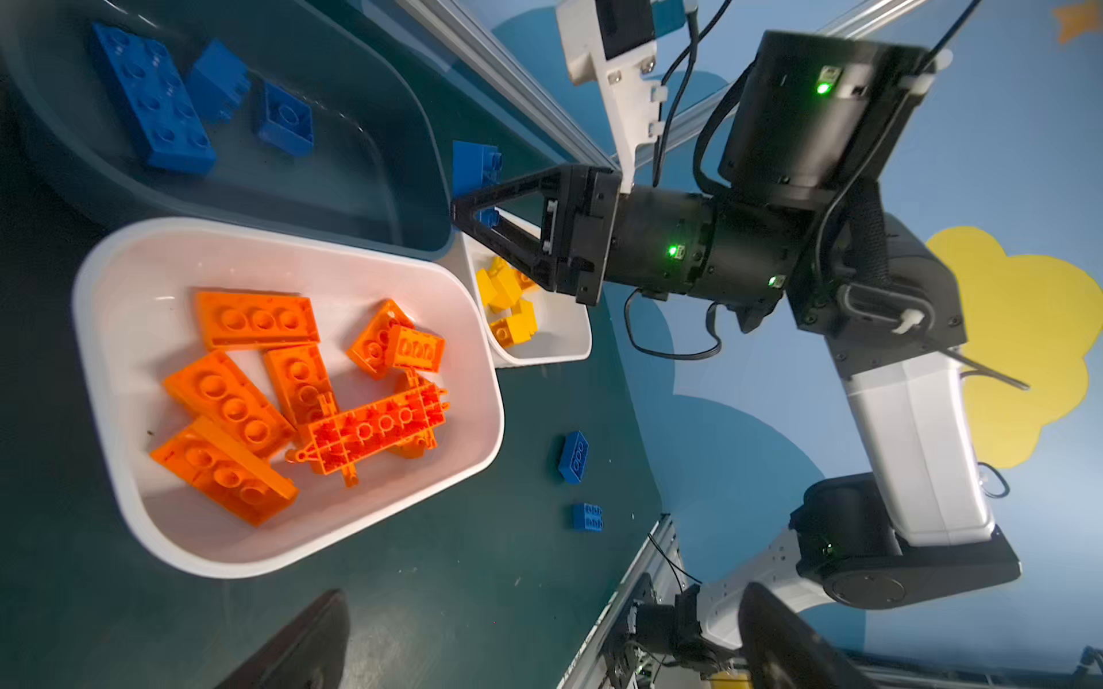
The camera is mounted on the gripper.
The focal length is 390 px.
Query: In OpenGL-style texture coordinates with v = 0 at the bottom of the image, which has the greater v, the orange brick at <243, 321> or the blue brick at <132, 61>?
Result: the blue brick
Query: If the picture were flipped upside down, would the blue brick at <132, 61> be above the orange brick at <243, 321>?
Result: no
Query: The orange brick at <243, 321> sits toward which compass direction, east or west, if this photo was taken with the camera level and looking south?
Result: east
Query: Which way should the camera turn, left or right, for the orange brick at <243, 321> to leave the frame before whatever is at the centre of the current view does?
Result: right
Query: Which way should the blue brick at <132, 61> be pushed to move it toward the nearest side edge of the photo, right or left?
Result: left
